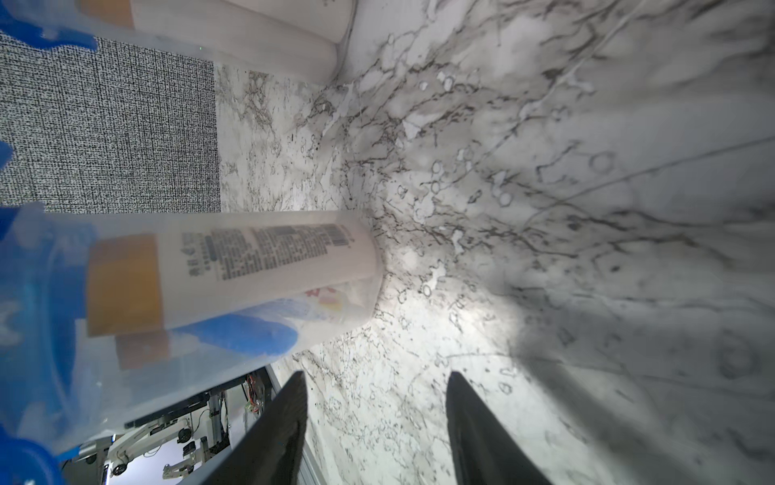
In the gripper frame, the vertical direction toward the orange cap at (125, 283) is up.
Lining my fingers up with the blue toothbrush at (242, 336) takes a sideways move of 0.056 m to the left.
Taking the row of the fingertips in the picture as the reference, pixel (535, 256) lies above it.
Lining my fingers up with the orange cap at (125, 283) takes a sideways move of 0.082 m to the left.
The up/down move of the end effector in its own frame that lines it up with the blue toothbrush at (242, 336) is 0.004 m up.
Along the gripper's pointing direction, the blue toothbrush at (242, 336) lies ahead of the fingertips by 0.019 m.
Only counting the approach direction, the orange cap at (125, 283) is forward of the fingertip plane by 0.009 m.
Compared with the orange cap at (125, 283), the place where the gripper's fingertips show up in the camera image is lower.
